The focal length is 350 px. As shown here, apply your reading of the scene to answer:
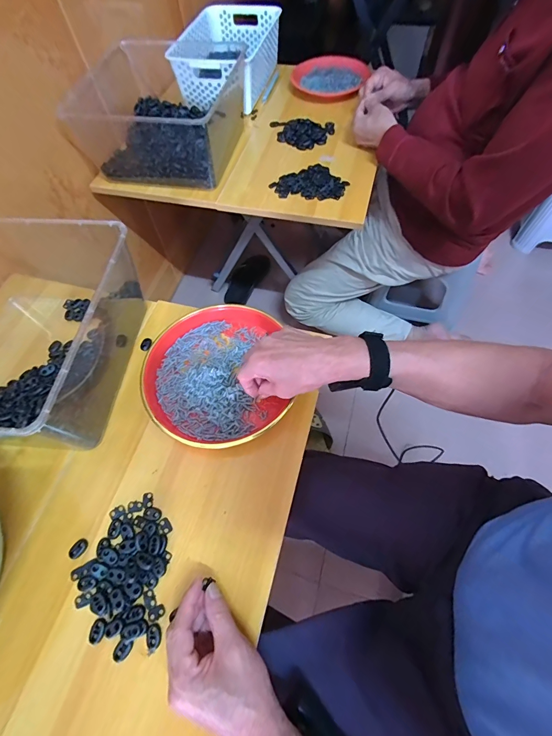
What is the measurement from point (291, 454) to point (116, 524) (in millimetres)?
230

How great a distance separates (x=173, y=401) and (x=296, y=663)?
34.1cm

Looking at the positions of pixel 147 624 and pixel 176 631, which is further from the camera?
pixel 147 624

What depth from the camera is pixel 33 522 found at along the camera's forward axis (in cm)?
42.6

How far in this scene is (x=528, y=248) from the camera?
3.845 ft

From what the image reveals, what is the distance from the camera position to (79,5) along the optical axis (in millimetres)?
632

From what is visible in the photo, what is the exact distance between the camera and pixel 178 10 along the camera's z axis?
0.90 m

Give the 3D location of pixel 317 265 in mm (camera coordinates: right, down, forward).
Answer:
(107, -263, 890)

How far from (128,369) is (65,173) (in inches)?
18.59

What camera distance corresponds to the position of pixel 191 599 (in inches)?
13.33

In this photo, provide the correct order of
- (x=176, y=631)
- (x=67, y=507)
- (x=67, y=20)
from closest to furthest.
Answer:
(x=176, y=631) → (x=67, y=507) → (x=67, y=20)

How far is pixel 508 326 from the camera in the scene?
1.08 metres

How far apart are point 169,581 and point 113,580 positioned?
6.1cm

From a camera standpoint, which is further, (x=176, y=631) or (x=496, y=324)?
(x=496, y=324)

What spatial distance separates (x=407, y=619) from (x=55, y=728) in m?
0.40

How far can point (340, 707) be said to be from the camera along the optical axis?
362mm

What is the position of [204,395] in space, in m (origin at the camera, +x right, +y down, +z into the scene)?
(-0.098, 0.038, 0.476)

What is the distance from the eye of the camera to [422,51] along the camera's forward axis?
62.60 inches

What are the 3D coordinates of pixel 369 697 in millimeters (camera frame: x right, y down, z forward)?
(101, 356, 374)

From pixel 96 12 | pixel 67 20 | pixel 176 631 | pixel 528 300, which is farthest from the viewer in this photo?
pixel 528 300

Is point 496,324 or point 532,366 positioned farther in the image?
point 496,324

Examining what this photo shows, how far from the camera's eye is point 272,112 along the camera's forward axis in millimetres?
832

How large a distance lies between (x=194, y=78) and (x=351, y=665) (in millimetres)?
1081
